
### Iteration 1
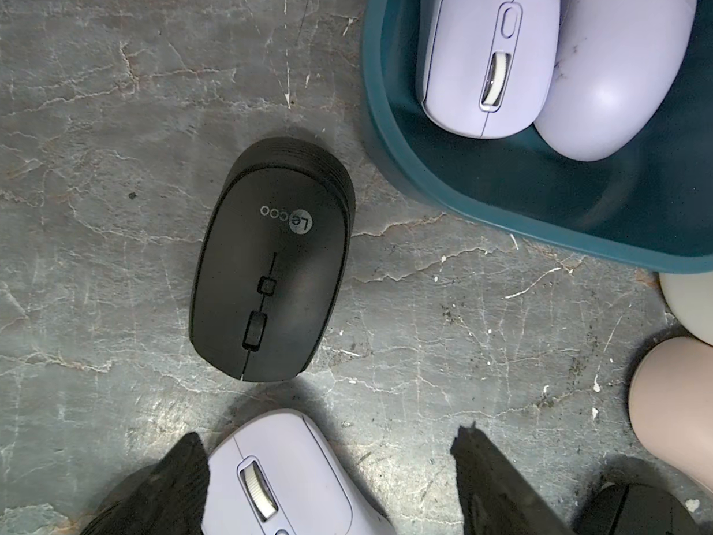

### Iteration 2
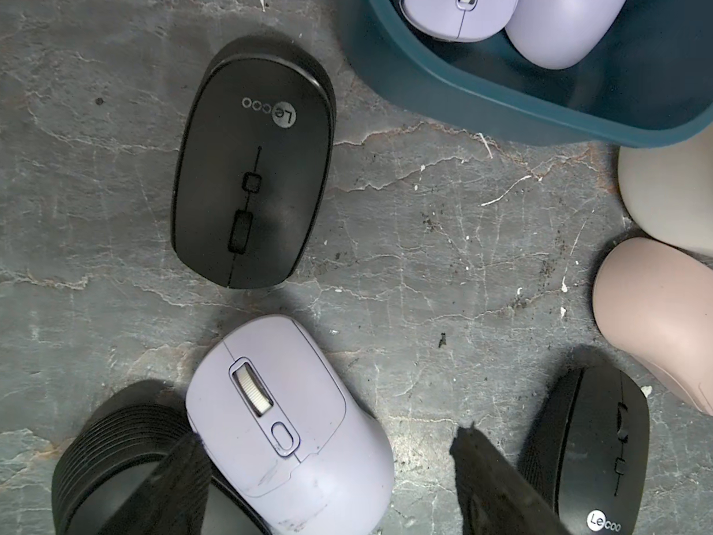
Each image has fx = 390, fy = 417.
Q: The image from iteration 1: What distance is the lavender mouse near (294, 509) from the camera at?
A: Somewhere near 0.155 metres.
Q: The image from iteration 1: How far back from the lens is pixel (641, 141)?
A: Approximately 0.197 metres.

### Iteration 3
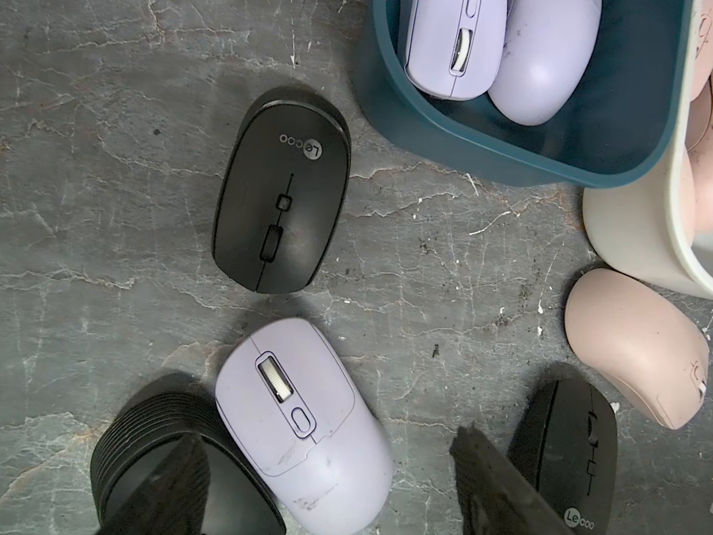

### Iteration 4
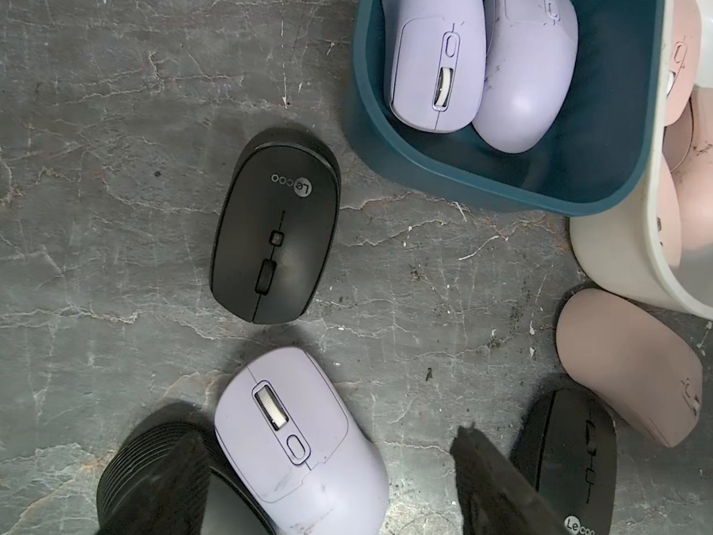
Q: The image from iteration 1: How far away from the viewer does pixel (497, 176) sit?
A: About 0.192 metres.
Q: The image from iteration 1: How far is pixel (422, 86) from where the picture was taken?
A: Somewhere near 0.167 metres.
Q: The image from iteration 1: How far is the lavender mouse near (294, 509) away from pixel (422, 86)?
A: Best guess: 0.170 metres.
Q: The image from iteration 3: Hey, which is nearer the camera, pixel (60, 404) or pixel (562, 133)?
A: Pixel (60, 404).
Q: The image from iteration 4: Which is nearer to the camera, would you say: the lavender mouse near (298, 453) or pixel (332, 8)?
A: The lavender mouse near (298, 453) is closer to the camera.
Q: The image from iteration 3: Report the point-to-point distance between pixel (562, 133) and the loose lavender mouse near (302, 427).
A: That's roughly 0.225 metres.
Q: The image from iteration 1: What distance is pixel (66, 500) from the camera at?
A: Roughly 0.169 metres.
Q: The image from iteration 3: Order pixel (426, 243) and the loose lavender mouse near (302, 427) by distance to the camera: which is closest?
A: That would be the loose lavender mouse near (302, 427).
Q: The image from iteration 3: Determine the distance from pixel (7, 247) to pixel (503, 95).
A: Estimated: 0.269 metres.
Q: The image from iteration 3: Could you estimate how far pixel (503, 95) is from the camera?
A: It's roughly 0.231 metres from the lens.
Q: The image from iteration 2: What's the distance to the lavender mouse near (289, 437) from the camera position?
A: Estimated at 0.153 metres.
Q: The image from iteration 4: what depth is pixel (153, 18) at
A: The camera is 0.201 metres from pixel (153, 18).
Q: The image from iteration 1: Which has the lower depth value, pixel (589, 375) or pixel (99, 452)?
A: Pixel (99, 452) is nearer the lens.
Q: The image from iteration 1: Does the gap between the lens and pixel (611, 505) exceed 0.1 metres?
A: Yes.
